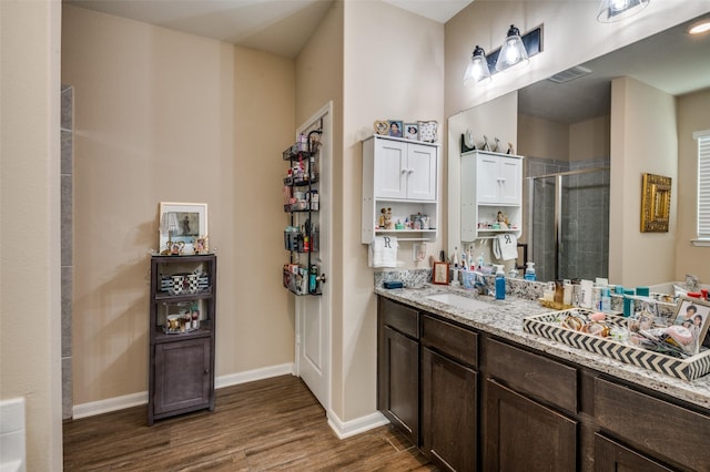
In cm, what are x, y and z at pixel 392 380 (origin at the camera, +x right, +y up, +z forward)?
(25, -97, 225)

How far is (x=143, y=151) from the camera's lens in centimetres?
264

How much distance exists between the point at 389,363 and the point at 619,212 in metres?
1.57

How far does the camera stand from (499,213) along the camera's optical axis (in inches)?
90.5

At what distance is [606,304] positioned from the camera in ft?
5.33

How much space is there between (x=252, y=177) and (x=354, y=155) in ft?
3.90

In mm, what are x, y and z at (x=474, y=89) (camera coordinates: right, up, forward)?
(855, 1054, 2412)

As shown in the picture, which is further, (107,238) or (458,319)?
(107,238)

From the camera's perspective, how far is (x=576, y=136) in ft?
5.93

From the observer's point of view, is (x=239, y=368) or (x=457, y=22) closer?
(x=457, y=22)

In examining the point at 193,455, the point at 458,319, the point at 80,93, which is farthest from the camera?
the point at 80,93

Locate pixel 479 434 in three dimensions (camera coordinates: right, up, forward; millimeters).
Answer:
(586, -936, 1580)

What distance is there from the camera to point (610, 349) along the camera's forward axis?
1.13m

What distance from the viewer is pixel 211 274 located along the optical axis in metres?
2.55

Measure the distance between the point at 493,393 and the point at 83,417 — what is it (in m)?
2.85

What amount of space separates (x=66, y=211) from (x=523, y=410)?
306 centimetres

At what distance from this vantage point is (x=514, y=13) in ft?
6.94

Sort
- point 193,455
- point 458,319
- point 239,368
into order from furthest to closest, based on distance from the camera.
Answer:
point 239,368
point 193,455
point 458,319

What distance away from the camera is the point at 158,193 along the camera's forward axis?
269 cm

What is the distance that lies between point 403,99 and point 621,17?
128 centimetres

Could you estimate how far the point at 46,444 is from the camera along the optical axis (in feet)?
2.68

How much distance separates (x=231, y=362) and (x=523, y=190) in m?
2.72
